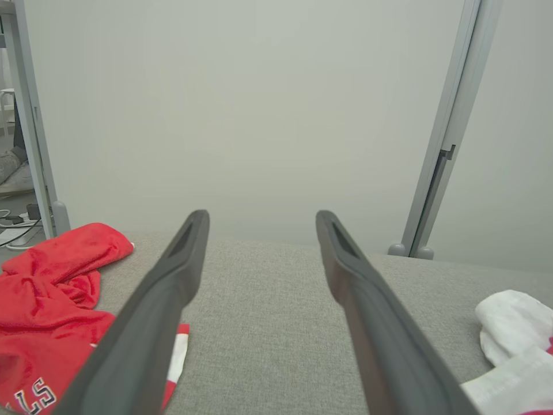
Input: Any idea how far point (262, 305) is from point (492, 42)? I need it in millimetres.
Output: roughly 663 mm
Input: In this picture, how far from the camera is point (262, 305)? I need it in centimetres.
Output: The camera is 31.1 cm from point (262, 305).
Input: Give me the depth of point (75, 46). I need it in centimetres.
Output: Point (75, 46) sits about 62.8 cm away.
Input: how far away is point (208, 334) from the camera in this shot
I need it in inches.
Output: Roughly 10.6 in.
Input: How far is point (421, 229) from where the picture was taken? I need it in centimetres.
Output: I'd estimate 71.8 cm.
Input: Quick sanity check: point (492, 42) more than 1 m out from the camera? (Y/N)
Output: N
